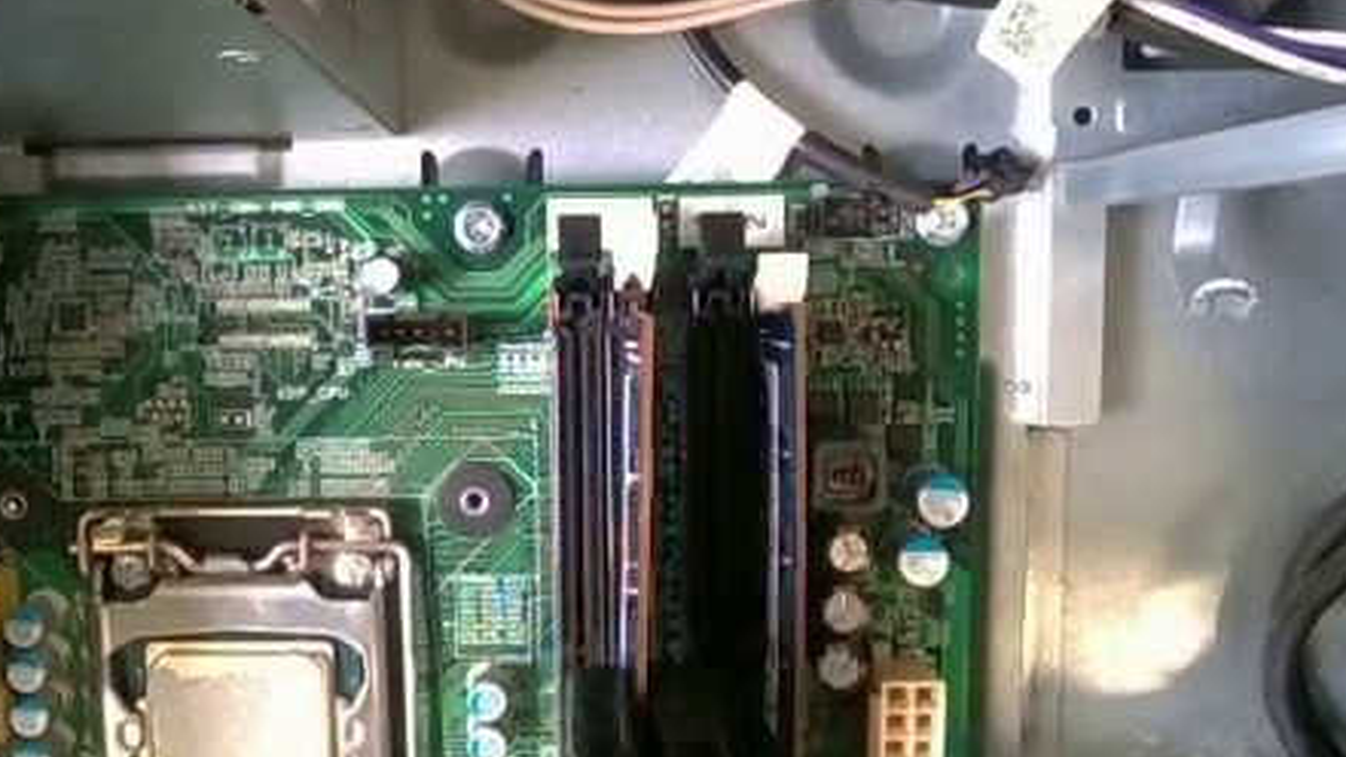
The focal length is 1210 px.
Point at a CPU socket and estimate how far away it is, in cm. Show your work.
Pixel: (257, 627)
Opposite edges: (101, 699), (411, 667)
Size in the image = sqrt((411 - 101)^2 + (699 - 667)^2) = 312 px
Actual size ≈ 5.0 cm
Depth = focal length * actual size / size in the image = 1210 * 5.0 / 312 = 19.4 cm
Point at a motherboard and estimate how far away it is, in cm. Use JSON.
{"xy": [41, 541], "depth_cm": 19.5}
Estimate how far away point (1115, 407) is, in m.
0.207
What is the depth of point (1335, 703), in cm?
20.9
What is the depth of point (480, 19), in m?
0.195
